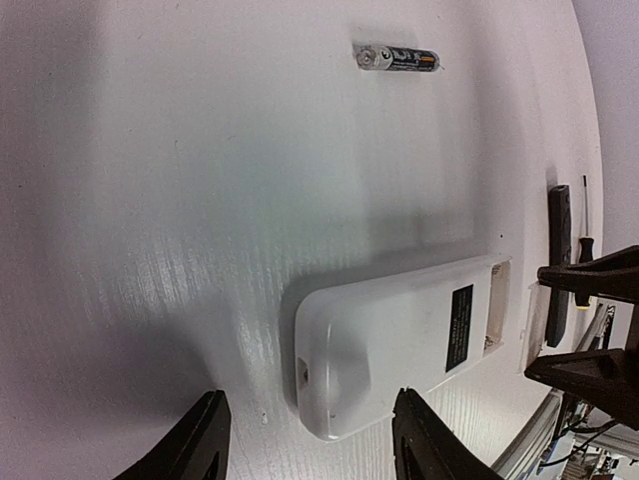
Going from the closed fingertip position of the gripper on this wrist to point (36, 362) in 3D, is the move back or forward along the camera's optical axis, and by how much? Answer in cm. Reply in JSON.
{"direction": "back", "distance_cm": 2.8}

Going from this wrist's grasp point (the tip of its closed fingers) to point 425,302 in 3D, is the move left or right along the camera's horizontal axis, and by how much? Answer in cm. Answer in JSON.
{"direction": "right", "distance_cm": 4.2}

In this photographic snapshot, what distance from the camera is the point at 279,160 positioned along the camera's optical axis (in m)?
0.102

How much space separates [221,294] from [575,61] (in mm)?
519

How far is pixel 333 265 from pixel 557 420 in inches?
17.99

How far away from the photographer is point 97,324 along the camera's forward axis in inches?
2.98

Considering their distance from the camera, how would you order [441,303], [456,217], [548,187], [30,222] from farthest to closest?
[548,187], [456,217], [441,303], [30,222]

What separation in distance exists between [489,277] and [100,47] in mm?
175

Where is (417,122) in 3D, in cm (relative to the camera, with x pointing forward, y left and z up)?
(13.6, -4.6, 4.8)

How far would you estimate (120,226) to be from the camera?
7.8 centimetres

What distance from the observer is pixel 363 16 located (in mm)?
117

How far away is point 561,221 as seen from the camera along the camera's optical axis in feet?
0.763

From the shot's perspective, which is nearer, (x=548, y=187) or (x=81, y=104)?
(x=81, y=104)

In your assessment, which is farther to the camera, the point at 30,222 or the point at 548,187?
the point at 548,187

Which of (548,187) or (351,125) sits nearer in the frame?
(351,125)

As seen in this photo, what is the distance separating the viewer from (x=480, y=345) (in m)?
0.146

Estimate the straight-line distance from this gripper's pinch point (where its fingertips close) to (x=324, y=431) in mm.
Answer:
13

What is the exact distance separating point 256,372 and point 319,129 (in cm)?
8.2

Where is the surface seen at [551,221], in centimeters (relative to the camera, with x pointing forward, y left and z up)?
(23.8, -20.3, 1.1)

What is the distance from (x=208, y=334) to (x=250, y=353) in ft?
0.051

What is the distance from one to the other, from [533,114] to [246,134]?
0.235 metres

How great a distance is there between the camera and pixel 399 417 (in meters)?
0.086

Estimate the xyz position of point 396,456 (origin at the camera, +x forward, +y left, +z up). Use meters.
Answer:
(0.086, -0.026, -0.068)

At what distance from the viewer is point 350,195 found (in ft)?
0.388

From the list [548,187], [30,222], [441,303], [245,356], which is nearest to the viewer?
[30,222]

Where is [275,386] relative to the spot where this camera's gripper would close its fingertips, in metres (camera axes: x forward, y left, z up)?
(0.013, 0.012, 0.002)

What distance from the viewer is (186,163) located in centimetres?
8.7
